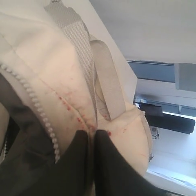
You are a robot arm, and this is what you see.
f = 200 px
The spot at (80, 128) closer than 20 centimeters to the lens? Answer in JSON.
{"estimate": true}
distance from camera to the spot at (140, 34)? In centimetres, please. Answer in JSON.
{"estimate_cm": 58.2}
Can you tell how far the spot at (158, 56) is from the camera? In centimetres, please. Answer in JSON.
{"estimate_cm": 71.0}
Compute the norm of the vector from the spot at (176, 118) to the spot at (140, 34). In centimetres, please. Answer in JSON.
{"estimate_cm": 361.2}
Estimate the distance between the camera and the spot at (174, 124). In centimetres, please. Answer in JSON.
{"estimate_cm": 395.1}
